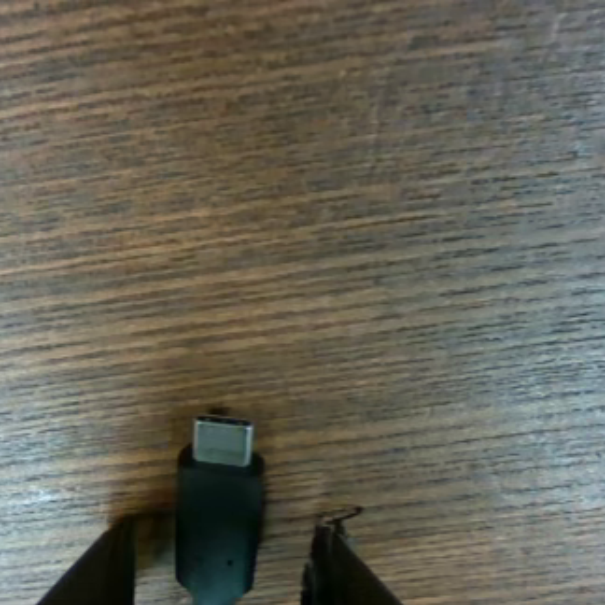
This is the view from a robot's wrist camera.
(1) in gripper-cam coordinates, is the black plug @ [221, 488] an up move or a down move?
Solution: up
